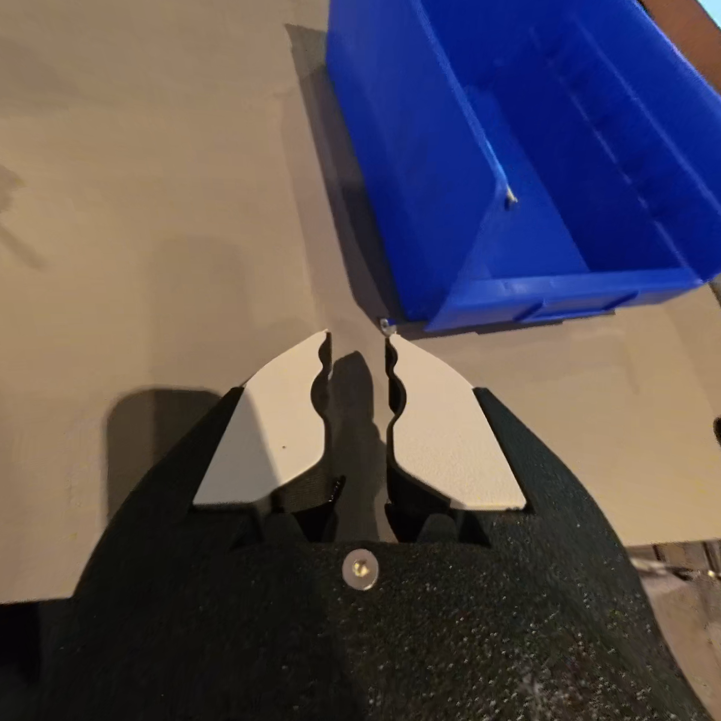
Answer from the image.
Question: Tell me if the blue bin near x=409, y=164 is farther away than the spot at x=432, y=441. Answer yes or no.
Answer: yes

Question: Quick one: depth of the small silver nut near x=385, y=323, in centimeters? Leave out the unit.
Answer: 18.8

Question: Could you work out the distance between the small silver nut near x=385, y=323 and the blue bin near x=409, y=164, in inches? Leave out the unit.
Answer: 3.3

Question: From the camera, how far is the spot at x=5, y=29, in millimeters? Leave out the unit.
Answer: 191

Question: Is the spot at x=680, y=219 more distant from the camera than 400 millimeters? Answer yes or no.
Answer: no

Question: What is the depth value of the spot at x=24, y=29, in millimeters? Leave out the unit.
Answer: 195

